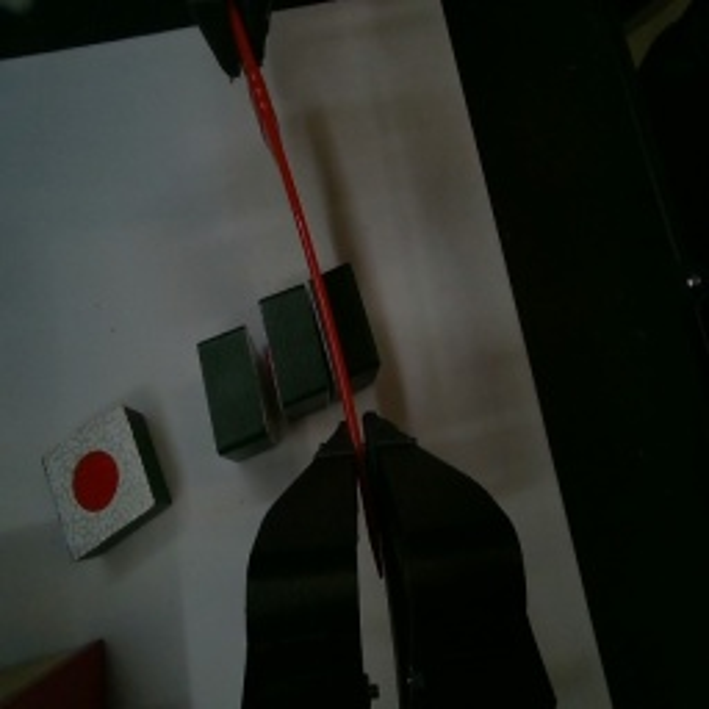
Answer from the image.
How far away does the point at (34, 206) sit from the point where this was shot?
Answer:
20.1 centimetres.
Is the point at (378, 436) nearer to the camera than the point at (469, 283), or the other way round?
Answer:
The point at (378, 436).
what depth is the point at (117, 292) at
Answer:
19.2 centimetres.
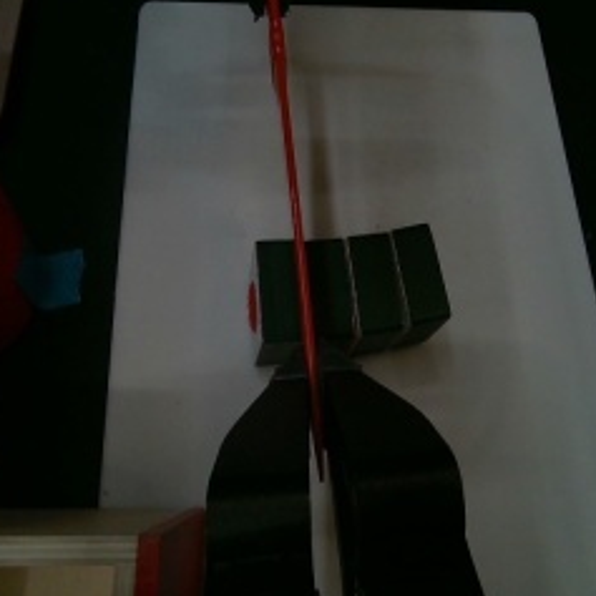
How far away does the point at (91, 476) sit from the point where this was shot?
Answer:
15.7 centimetres.
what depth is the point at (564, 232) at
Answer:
19.2 centimetres.
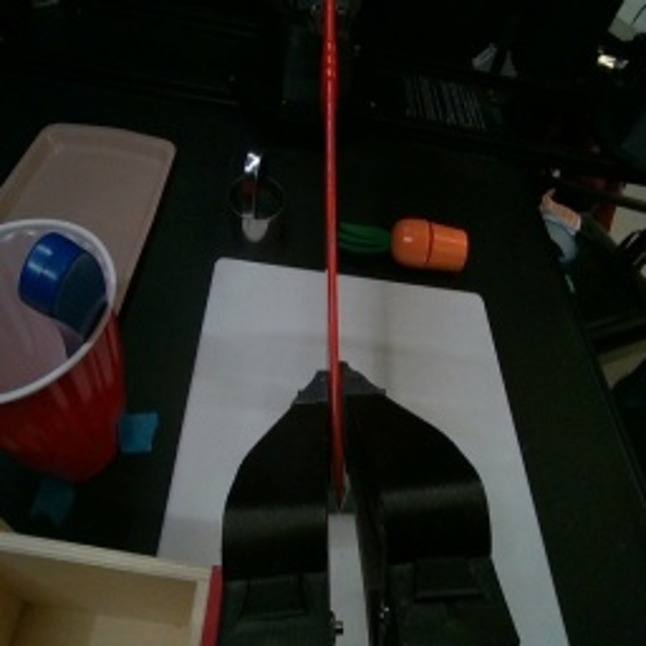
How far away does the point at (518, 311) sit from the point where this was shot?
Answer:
34.7 centimetres.
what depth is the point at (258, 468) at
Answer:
8.4 centimetres.
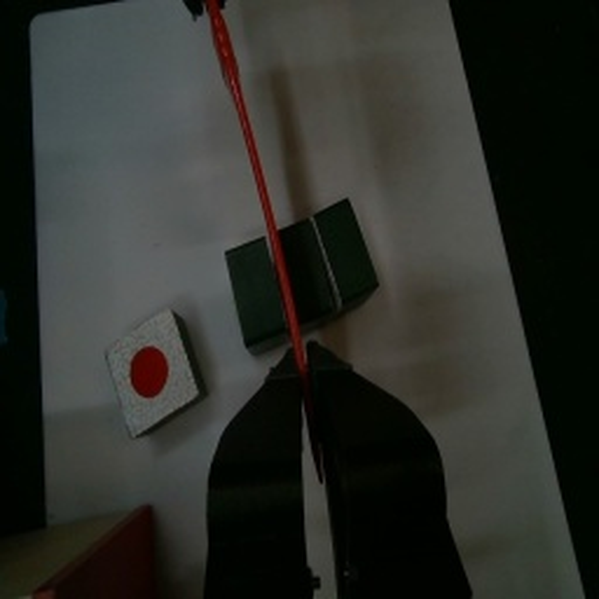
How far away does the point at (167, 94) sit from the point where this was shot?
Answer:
20.0 centimetres.
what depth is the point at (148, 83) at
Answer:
20.2 centimetres.
